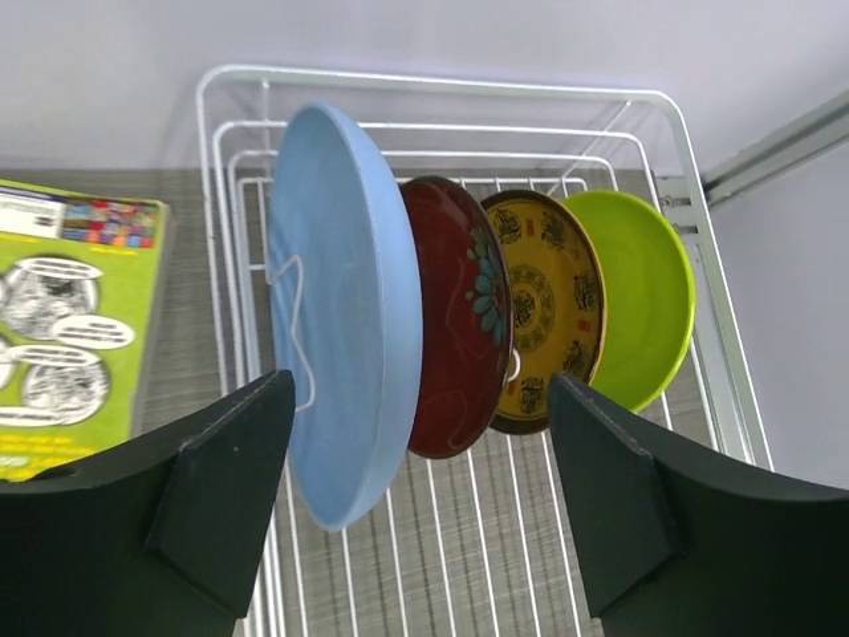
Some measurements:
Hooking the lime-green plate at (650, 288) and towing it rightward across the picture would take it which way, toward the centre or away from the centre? away from the centre
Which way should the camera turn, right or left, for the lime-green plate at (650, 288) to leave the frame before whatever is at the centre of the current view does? left
